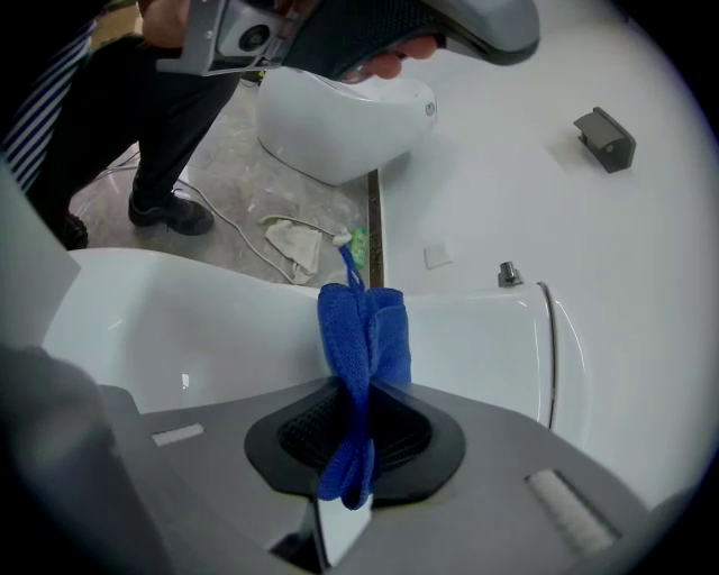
what depth is the spot at (437,334) at
In m, please. Return JSON. -> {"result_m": 0.211}
The pale rag or the spot at (349,364): which one is farther away from the camera? Return JSON. -> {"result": "pale rag"}
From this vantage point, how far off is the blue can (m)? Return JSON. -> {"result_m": null}
Distance of the spot at (353,162) from the lens (m)? Return JSON. -> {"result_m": 0.659}
